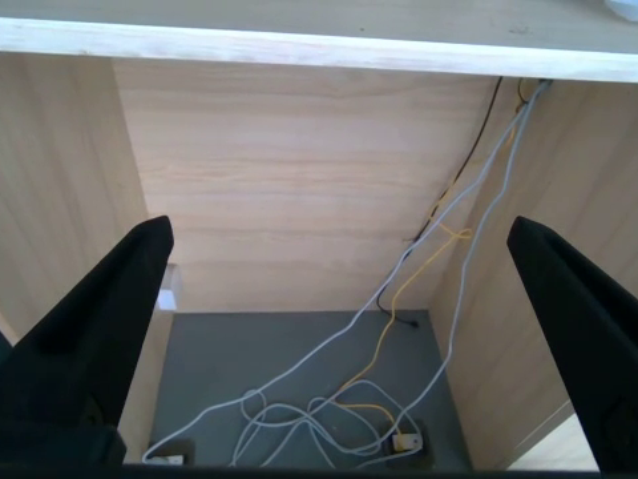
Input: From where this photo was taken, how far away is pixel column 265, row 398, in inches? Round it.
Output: Maybe 43 inches.
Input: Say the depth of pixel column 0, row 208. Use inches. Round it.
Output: About 16 inches.
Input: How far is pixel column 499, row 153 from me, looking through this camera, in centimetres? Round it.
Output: It's roughly 90 centimetres from the lens.
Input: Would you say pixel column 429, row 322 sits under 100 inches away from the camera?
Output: yes
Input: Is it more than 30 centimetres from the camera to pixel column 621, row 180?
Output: yes
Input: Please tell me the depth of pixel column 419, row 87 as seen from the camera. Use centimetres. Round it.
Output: Pixel column 419, row 87 sits about 81 centimetres away.
